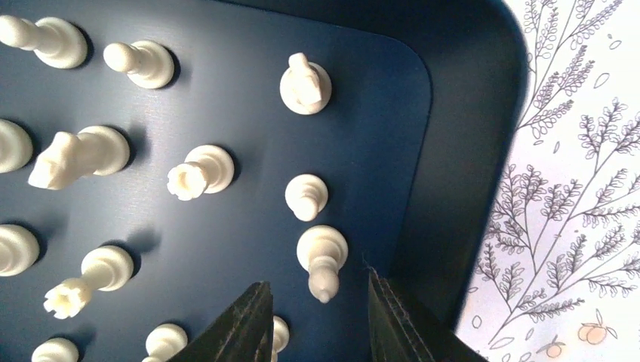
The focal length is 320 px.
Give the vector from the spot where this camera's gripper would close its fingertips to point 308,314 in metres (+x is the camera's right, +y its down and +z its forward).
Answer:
(-0.007, 0.020, 0.038)

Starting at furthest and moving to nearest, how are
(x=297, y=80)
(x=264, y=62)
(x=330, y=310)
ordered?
(x=330, y=310) → (x=264, y=62) → (x=297, y=80)

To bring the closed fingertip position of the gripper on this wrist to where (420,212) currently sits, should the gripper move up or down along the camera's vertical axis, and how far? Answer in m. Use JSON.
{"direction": "up", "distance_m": 0.023}

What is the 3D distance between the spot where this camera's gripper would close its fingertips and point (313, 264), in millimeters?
13

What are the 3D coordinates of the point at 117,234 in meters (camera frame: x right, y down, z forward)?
(-0.078, 0.019, 0.123)

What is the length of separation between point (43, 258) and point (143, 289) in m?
0.039

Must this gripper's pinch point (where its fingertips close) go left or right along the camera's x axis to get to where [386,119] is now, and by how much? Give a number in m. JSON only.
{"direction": "right", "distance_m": 0.022}

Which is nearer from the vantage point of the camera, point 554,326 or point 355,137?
point 355,137

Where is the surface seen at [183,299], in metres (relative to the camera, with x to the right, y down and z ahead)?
(-0.055, 0.047, 0.129)

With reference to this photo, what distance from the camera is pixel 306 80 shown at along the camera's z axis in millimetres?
91

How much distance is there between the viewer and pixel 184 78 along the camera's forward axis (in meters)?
0.112

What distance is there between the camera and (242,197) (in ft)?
0.399

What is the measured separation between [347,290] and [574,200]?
10.0 cm

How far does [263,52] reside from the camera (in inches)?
4.40

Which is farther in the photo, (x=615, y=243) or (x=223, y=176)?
(x=615, y=243)

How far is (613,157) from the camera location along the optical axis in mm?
128

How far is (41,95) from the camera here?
0.111 metres

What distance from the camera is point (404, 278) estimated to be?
128mm

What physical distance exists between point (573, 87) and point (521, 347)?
11.2 centimetres

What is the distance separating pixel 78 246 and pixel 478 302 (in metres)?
0.164

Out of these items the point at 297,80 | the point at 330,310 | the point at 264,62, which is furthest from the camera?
the point at 330,310

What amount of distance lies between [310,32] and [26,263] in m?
0.132

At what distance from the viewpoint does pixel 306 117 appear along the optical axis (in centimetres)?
11.6

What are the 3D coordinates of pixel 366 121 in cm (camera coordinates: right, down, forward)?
(1.6, -2.3, 11.8)

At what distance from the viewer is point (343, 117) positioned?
117 mm

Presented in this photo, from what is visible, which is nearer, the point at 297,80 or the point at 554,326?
the point at 297,80

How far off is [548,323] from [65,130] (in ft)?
0.690
